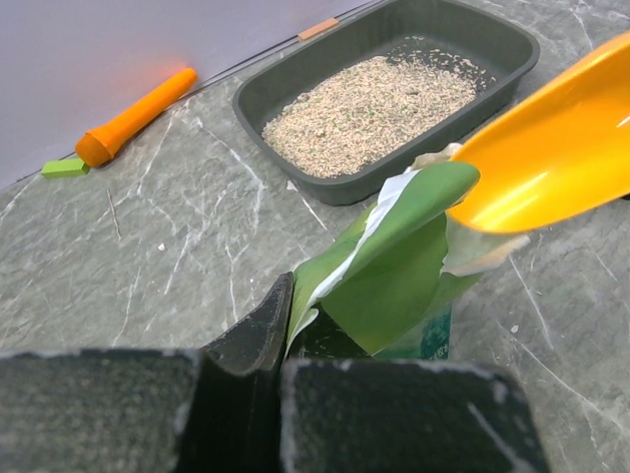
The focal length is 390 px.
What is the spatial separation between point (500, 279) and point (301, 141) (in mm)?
300

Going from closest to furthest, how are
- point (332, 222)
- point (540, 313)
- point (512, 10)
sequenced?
point (540, 313)
point (332, 222)
point (512, 10)

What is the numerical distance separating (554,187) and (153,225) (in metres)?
0.459

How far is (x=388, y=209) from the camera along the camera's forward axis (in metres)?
0.126

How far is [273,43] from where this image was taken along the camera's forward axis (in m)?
0.725

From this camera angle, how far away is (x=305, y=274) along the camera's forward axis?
137 mm

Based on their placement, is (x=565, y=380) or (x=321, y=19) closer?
(x=565, y=380)

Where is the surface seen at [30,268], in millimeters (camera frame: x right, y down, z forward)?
(-373, 41, 506)

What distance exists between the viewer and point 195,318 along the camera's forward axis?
0.419 metres

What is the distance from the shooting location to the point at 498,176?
18.3 cm

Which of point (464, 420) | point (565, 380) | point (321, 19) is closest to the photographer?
point (464, 420)

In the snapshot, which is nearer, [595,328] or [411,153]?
[595,328]

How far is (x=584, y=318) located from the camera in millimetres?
345

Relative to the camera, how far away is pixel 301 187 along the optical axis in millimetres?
471

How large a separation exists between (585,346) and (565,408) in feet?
0.189

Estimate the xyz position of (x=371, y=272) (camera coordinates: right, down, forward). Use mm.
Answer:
(22, 14, 156)

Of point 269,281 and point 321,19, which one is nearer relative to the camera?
point 269,281

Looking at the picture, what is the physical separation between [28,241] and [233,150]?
1.019 feet

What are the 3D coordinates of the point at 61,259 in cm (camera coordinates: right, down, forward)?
(-33.1, 2.9, 50.5)

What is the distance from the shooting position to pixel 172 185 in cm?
54.2

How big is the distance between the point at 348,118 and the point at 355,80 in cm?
8.7

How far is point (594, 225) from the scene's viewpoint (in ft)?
1.284
